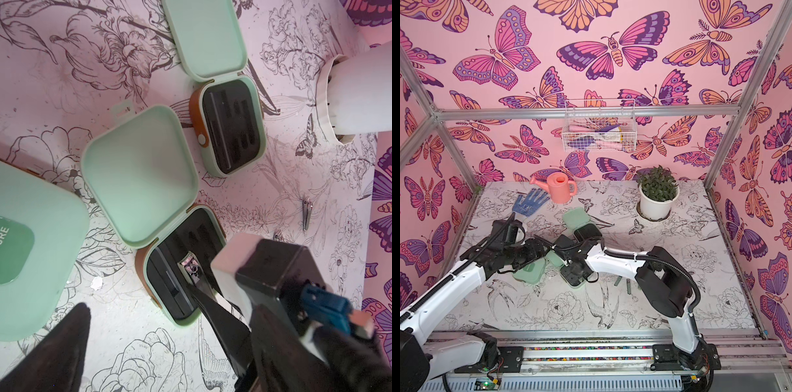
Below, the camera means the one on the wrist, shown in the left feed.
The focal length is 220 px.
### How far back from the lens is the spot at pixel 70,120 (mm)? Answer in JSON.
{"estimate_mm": 178}

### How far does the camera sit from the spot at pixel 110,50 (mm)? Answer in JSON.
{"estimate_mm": 197}

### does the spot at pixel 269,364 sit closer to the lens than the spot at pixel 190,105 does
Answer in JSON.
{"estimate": true}

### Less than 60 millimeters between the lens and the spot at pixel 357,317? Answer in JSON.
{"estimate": false}

